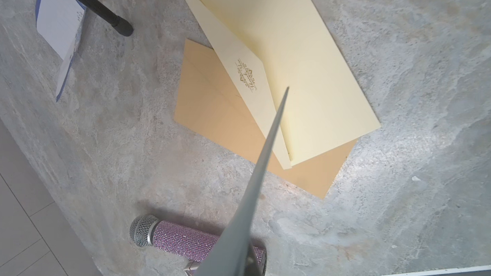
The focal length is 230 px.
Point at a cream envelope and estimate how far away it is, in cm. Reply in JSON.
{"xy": [254, 11], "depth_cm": 24.3}
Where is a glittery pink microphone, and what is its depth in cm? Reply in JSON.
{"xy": [179, 240], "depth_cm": 36.5}
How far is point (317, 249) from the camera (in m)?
0.304
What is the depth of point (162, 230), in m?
0.380
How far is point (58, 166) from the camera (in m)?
0.535
